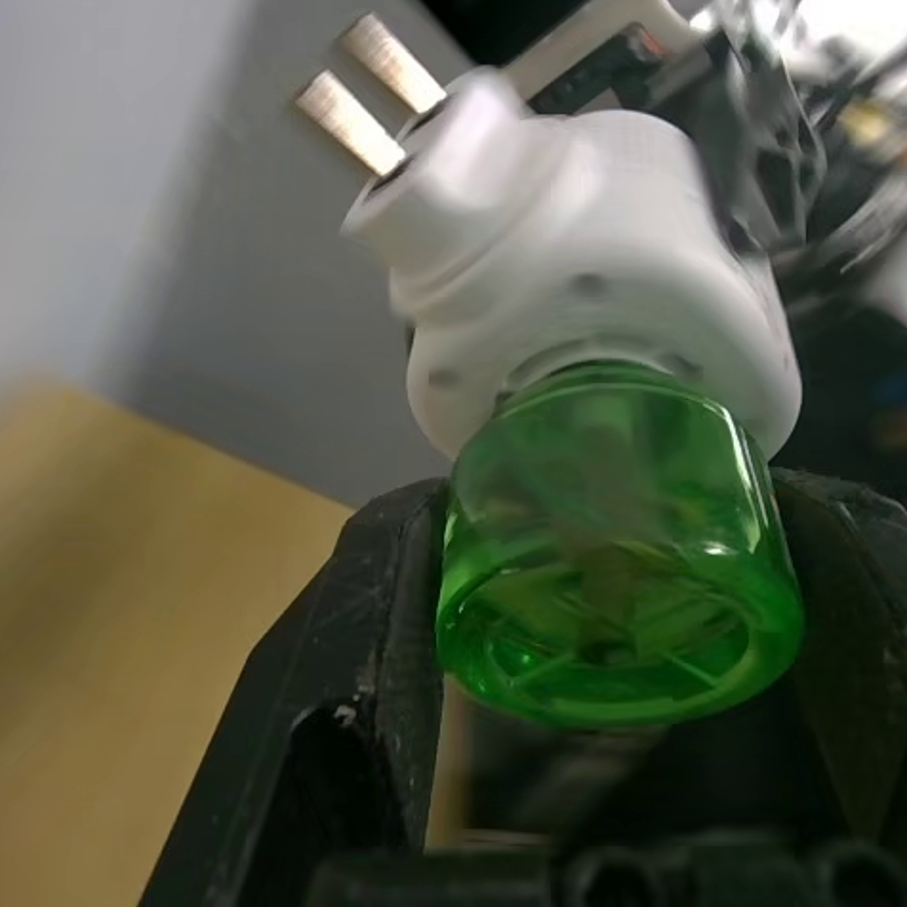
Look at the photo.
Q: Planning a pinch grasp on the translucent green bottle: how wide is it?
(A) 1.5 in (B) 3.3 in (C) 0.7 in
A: (A)
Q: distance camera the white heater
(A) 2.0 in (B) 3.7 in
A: (B)
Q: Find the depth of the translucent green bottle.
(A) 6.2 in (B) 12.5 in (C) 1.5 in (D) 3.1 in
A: (D)
